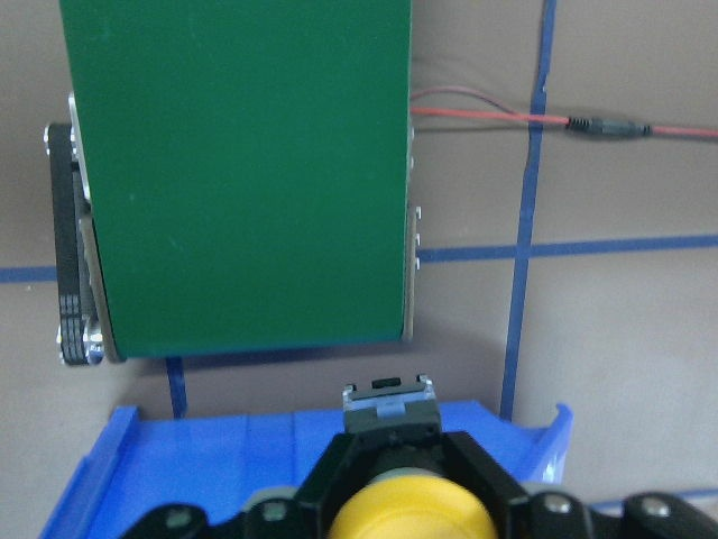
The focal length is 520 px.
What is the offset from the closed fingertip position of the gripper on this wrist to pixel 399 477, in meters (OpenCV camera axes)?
(-0.003, -0.011, -0.043)

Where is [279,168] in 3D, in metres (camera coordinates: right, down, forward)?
(-0.041, -0.050, 0.260)

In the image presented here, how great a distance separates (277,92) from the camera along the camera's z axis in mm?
248

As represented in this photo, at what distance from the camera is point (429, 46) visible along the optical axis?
0.318m

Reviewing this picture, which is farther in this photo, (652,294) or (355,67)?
(652,294)

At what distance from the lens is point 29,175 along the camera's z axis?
12.03 inches

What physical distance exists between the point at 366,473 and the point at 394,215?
0.550ft

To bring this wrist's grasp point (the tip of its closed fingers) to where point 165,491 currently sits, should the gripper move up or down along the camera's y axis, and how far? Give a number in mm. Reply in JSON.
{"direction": "down", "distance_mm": 74}

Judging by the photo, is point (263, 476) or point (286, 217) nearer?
point (286, 217)

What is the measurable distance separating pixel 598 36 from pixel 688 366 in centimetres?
26.9

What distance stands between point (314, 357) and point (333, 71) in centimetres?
19.6

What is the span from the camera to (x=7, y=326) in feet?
1.079

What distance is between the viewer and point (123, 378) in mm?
349

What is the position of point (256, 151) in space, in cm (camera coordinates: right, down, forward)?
(-5.1, -5.8, 25.6)

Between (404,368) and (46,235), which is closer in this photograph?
(46,235)

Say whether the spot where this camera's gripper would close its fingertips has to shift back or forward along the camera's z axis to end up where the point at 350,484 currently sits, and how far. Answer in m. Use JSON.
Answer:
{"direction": "back", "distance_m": 0.037}

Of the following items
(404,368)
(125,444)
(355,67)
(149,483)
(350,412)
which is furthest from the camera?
(404,368)

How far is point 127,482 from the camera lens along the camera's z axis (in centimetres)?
31.5

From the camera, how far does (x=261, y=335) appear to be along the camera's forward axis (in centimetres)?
28.8

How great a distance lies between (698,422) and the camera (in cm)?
44.1

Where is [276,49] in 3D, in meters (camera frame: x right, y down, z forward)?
(-0.039, -0.102, 0.242)

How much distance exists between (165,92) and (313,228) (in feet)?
0.310

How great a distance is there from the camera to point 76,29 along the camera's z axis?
227mm

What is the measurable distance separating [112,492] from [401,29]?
0.302 m

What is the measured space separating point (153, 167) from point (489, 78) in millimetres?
211

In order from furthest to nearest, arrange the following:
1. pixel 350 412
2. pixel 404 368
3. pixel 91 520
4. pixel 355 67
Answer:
pixel 404 368 → pixel 91 520 → pixel 355 67 → pixel 350 412

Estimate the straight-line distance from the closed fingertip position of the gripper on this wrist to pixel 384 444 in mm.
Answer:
21
